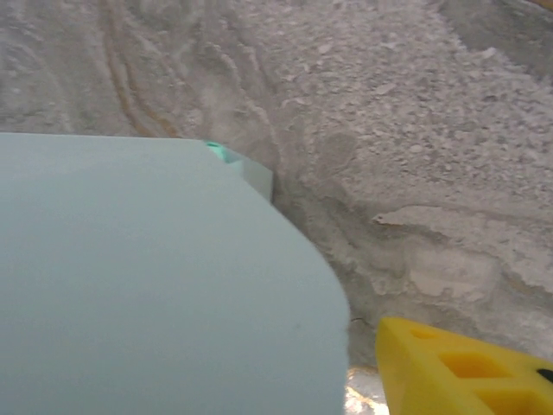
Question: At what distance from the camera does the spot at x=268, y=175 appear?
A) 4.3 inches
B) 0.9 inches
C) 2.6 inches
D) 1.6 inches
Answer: A) 4.3 inches

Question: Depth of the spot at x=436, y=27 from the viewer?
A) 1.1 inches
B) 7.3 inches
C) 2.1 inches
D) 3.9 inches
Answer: D) 3.9 inches

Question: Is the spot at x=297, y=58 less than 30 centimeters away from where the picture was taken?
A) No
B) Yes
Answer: B) Yes

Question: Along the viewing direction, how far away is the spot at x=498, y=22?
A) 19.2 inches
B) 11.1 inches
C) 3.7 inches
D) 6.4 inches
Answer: C) 3.7 inches

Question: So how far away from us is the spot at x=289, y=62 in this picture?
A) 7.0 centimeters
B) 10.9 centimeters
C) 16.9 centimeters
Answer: B) 10.9 centimeters

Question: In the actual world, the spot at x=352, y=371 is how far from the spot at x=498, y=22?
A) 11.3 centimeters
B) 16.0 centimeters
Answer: A) 11.3 centimeters

